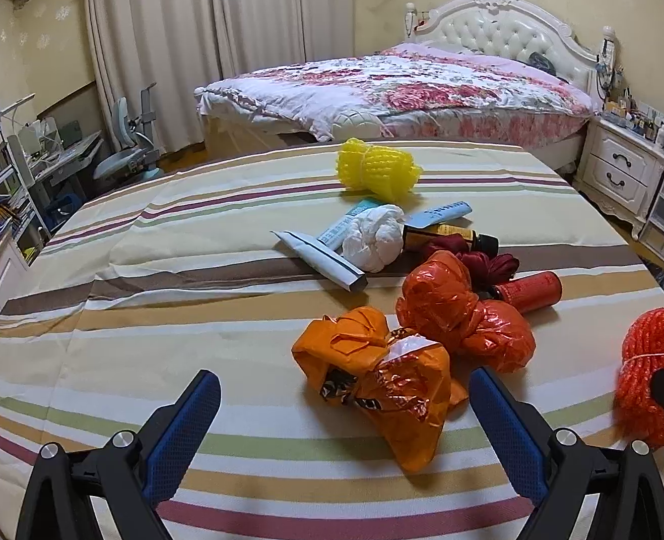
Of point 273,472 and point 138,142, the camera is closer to point 273,472.
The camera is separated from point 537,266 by 20.2 cm.
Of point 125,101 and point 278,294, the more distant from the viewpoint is point 125,101.
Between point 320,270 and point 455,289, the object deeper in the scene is point 320,270.
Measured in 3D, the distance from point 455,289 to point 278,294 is 11.8 cm.
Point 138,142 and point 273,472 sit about 227.3 cm from each other.
